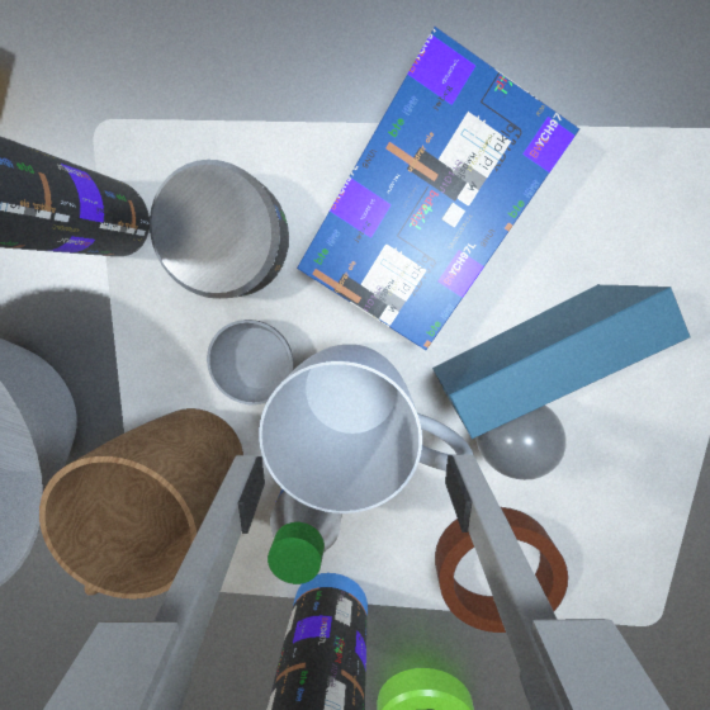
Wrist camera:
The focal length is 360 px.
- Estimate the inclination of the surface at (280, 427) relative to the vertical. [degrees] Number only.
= 2
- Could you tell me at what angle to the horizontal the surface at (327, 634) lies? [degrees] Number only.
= 90
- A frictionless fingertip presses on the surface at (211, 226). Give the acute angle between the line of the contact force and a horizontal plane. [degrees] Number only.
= 90
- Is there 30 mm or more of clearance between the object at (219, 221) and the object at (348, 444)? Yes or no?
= Yes.
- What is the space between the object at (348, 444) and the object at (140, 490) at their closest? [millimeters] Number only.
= 52
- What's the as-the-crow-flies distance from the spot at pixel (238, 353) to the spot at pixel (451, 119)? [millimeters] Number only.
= 208
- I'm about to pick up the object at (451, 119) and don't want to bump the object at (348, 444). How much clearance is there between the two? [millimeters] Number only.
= 18
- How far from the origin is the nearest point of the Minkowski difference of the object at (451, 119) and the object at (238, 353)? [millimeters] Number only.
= 46
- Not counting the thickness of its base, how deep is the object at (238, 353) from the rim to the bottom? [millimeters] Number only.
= 16
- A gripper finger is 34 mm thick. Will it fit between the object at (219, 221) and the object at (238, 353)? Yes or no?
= No.
